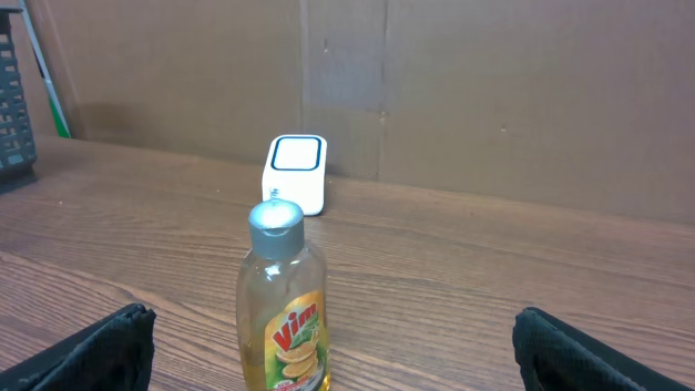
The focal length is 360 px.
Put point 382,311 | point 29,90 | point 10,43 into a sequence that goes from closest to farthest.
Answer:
point 382,311 < point 10,43 < point 29,90

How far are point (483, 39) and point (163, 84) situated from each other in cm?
63.4

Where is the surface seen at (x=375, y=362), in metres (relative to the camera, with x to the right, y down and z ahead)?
(0.023, 0.141, 0.304)

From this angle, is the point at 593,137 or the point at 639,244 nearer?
the point at 639,244

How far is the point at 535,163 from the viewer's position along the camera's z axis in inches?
22.04

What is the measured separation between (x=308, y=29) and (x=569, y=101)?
1.357 ft

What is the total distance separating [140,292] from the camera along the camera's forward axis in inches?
14.84

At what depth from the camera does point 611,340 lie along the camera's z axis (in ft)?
1.08

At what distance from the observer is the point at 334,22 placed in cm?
57.3

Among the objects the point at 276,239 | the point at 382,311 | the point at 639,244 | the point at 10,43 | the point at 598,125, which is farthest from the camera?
the point at 10,43

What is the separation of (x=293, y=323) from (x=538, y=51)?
494 millimetres

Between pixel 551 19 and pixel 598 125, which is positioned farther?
pixel 598 125

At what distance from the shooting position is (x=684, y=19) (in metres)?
0.44

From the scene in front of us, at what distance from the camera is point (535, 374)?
0.283 ft

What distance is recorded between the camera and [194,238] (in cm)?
47.2

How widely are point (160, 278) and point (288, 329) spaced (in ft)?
0.81

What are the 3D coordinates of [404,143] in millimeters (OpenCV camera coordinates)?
(97, -89, 617)

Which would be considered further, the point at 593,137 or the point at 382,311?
the point at 593,137

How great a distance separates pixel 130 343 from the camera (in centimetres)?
8.4

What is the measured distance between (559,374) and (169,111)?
852 mm

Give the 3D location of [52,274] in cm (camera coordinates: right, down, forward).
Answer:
(-33.5, 8.9, 40.1)

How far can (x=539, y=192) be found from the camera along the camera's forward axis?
0.58m

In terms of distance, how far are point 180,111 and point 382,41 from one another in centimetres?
46.6
